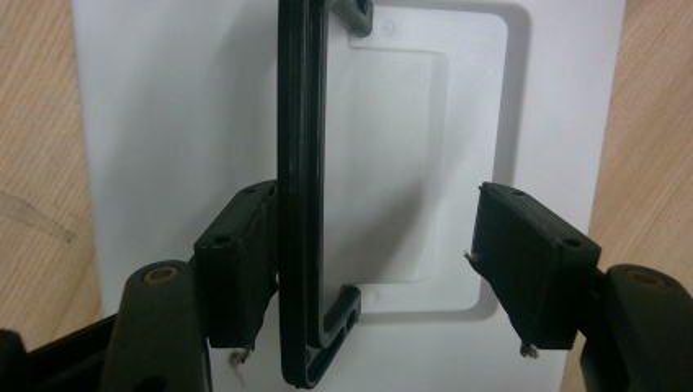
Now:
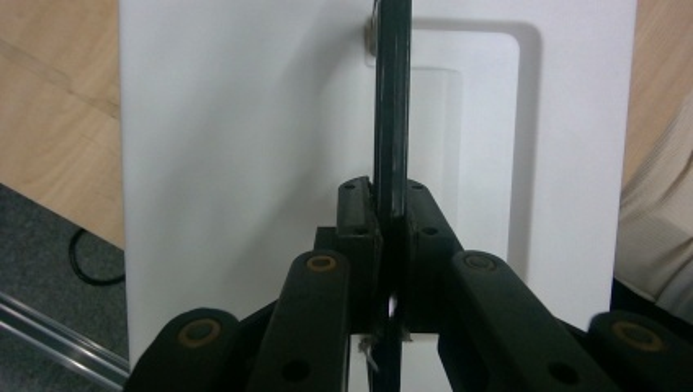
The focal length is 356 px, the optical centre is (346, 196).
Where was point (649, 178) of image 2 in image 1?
out of view
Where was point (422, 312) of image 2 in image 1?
on the gripper
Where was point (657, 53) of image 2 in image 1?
out of view
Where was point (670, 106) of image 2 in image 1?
out of view
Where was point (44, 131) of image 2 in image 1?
out of view
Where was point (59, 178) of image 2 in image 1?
out of view
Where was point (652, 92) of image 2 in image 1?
out of view
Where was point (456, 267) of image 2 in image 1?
on the gripper
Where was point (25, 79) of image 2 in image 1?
out of view
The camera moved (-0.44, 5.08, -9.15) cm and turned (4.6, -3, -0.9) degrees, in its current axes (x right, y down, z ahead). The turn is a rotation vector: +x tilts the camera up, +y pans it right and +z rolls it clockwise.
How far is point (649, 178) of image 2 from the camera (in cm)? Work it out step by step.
In image 1: out of view, so can't triangulate
Depth by eye ≈ 29.1 cm
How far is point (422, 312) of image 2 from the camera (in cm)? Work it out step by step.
In image 1: it moves with the camera, so can't triangulate
Depth by eye ≈ 8.2 cm
